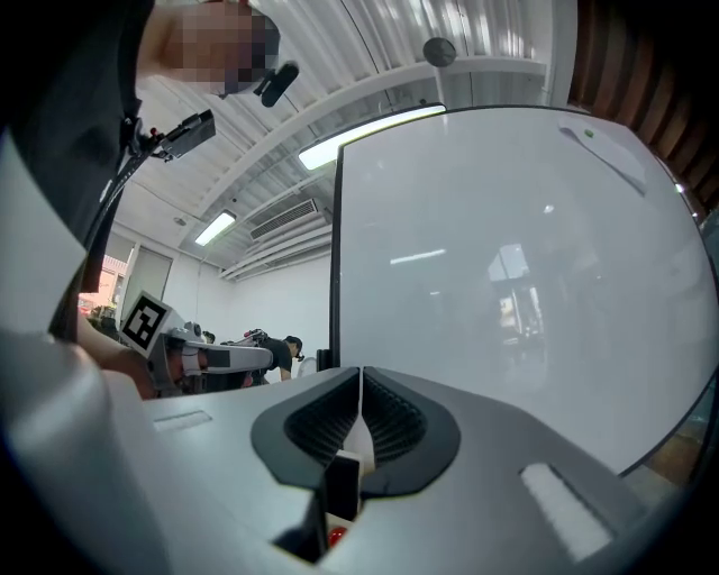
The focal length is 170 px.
Looking through the camera, pixel column 444, row 156 is about 28.1 cm away.
Straight-line distance, pixel column 310, row 225 to pixel column 371, row 300: 214.7 cm.
Of pixel column 310, row 225 and pixel column 291, row 283, the lower depth value goes to pixel column 310, row 225.
